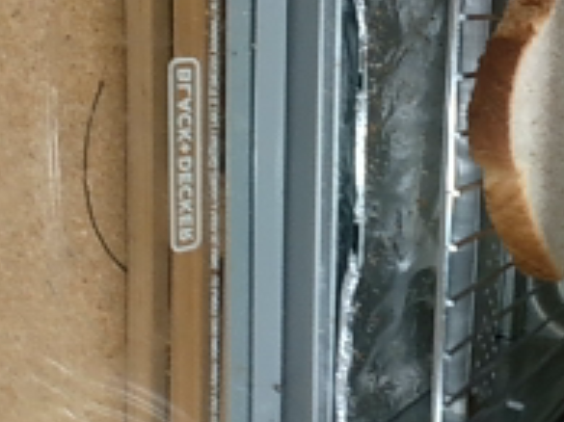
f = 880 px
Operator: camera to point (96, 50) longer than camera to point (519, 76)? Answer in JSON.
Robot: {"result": true}
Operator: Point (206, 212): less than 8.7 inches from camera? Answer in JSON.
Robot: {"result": false}
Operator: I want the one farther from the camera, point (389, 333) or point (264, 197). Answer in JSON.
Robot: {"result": "point (389, 333)"}
